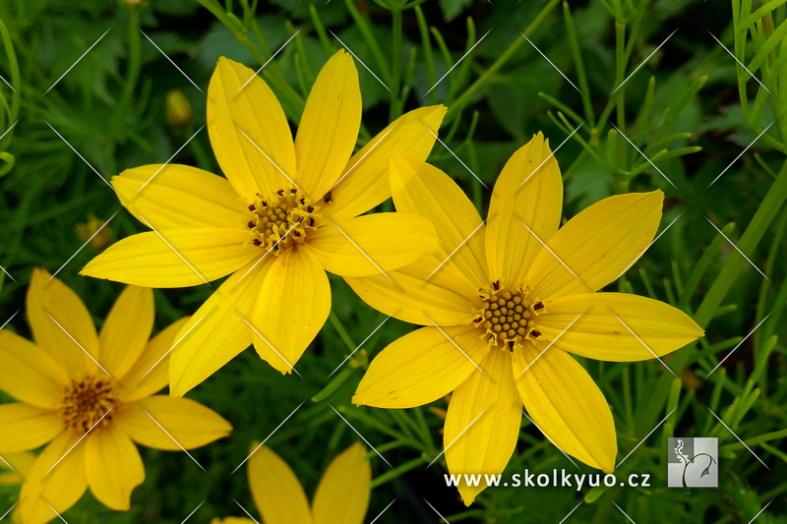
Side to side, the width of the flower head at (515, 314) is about 4.8 cm.
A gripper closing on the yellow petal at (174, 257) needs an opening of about 0.8 cm.
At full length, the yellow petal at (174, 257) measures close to 2.4 cm.
